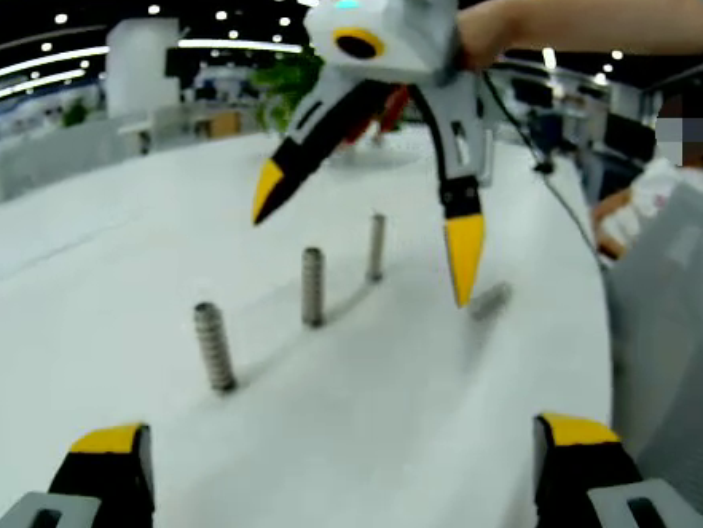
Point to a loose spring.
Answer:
(490,299)

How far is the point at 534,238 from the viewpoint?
0.412 meters

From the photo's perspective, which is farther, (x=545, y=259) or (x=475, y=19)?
(x=545, y=259)

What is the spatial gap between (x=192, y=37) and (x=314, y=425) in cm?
619.1

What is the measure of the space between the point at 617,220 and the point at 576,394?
1031 mm

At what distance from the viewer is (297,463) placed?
14.2 cm

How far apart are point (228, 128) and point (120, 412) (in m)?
3.908

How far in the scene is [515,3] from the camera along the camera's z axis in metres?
0.168

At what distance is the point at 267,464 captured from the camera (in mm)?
139

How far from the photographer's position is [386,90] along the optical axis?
19.4 cm

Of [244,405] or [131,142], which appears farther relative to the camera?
[131,142]

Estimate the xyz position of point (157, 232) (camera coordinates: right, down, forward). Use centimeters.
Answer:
(-24.2, -4.1, 37.3)

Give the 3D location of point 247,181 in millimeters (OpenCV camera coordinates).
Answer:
(-189, -153, 588)

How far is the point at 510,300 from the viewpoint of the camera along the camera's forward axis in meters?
0.276

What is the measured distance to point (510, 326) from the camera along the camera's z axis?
0.805 feet

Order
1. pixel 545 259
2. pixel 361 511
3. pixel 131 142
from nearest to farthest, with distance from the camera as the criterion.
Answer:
pixel 361 511 → pixel 545 259 → pixel 131 142

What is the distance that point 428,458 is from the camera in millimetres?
146

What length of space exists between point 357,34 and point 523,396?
0.224 metres
